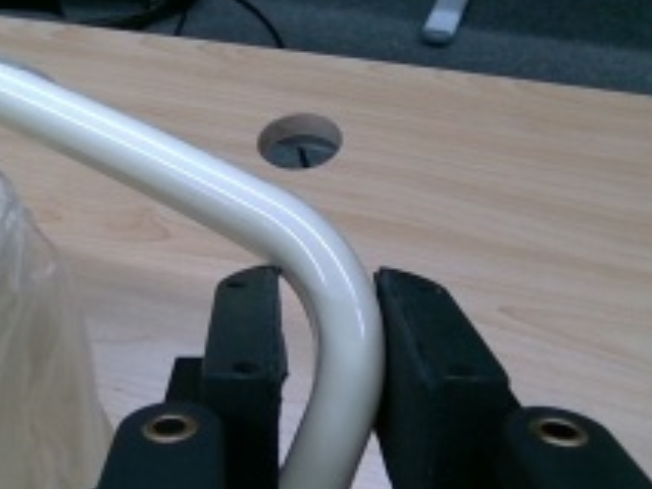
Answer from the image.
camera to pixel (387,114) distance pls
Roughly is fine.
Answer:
roughly 0.41 meters
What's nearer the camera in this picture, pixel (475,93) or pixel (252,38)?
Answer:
pixel (475,93)
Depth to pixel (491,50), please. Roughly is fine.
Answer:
roughly 1.54 meters
